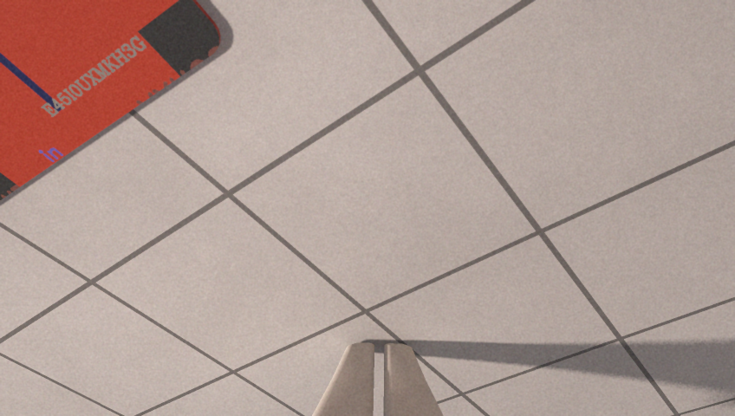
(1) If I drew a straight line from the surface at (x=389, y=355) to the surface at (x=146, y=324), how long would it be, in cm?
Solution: 5.3
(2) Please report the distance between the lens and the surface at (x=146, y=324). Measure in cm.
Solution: 12.3
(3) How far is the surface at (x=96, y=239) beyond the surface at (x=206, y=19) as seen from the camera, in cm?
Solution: 3.0
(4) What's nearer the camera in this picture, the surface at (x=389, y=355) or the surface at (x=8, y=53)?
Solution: surface at (x=8, y=53)
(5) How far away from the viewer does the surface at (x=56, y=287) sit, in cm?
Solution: 11.5
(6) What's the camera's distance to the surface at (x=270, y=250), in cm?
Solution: 10.6
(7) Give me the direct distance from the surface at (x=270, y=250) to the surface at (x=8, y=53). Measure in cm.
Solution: 5.2
